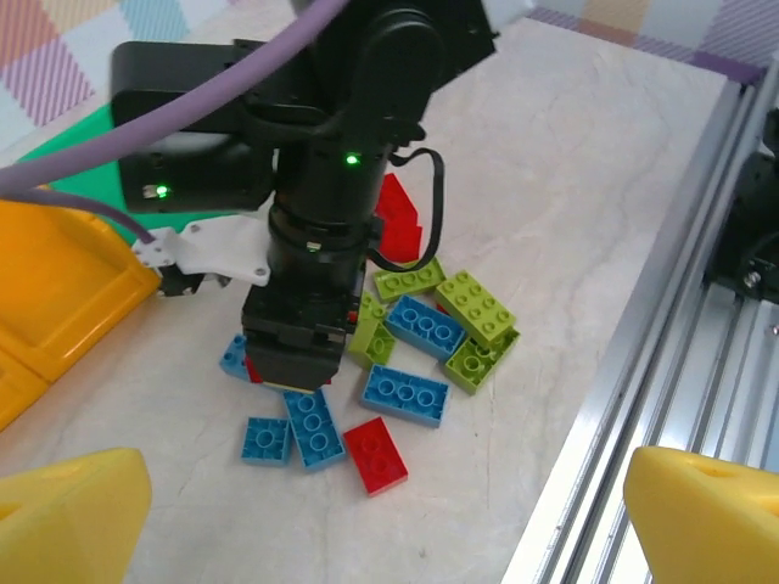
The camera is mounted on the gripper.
<question>If the photo is trimmed a little at a time from the top, which of the red lego @ (x=374, y=453) or the lime green brick @ (x=460, y=295) gets cut off first?</question>
<answer>the lime green brick</answer>
<question>To approach the lime green brick @ (x=460, y=295) from its side facing toward the gripper, should you come in from the right or left, in the camera's view?</question>
<answer>left</answer>
